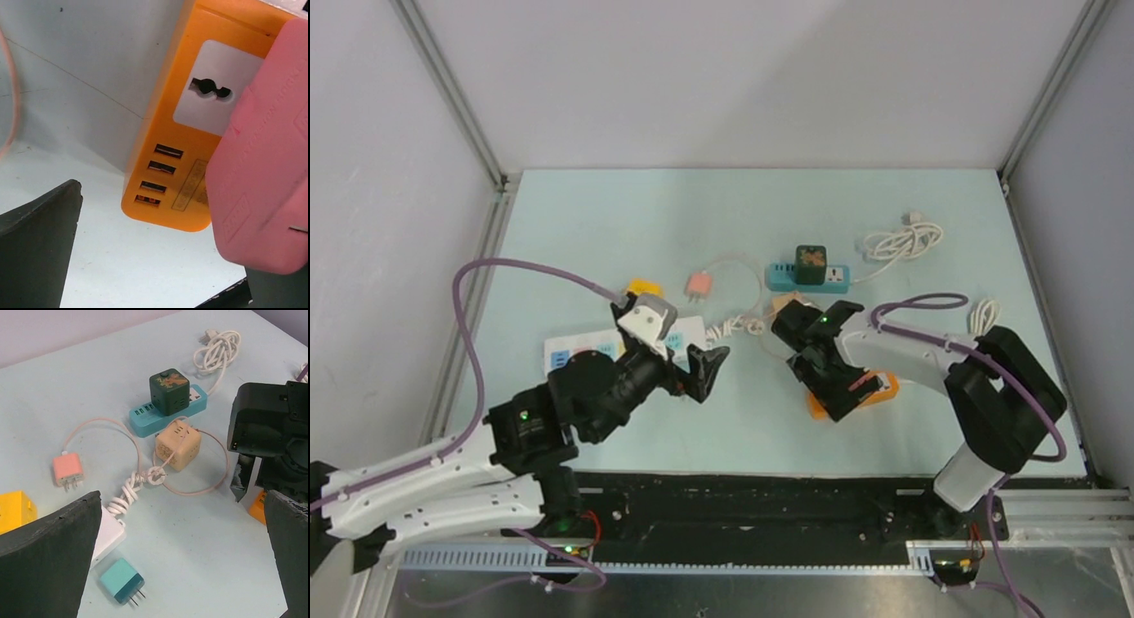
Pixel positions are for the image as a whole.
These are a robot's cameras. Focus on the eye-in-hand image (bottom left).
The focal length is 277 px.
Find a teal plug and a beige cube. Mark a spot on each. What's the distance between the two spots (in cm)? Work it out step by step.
Teal plug: pixel (122, 579), depth ≈ 35.6 cm
Beige cube: pixel (175, 442), depth ≈ 44.9 cm
Difference in the image plane ≈ 19.6 cm
Depth difference = 44.9 − 35.6 = 9.3 cm
Total distance = √(difference in the image plane² + depth difference²) = √(19.6² + 9.3²) = 21.7 cm
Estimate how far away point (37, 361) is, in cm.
62.1
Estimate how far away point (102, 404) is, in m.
0.561
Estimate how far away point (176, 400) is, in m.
0.488
